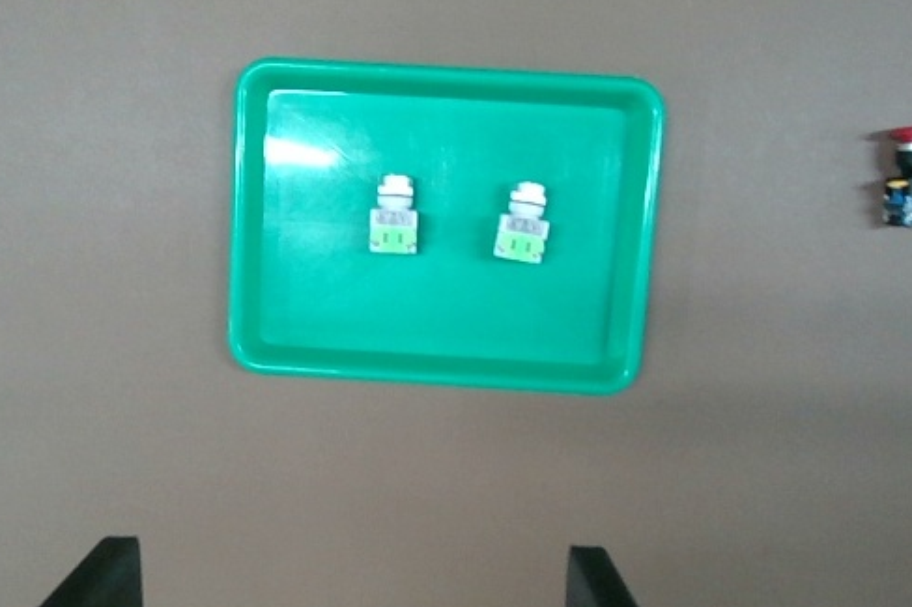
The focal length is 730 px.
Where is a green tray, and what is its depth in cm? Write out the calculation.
Location: (326, 307)
Opposite edges: (234, 215), (651, 238)
Span in the image = sqrt((651 - 234)**2 + (238 - 215)**2) = 418 px
Actual span ~ 33.5 cm
Depth = focal length * actual span / span in the image = 730 * 33.5 / 418 = 58.5 cm
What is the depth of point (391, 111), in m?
0.590
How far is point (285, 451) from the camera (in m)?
0.634
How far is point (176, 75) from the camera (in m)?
0.590
